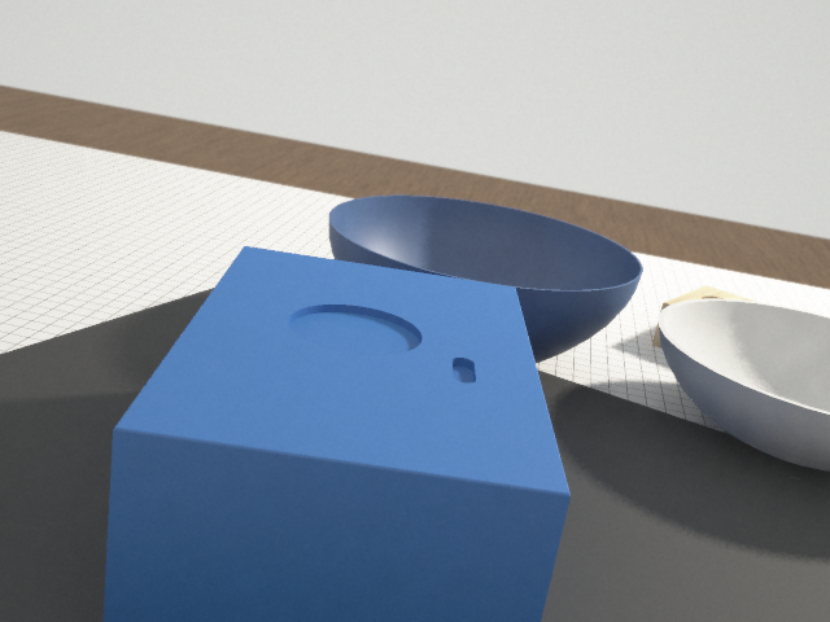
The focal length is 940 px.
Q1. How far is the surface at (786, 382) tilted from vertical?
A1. 57 degrees

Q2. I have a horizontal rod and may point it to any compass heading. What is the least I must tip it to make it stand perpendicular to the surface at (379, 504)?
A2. 0 degrees

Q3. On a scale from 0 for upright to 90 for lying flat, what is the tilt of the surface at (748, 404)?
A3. 24 degrees

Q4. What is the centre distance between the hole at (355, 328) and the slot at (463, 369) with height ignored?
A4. 0.044 metres

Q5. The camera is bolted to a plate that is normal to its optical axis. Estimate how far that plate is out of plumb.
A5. 19 degrees

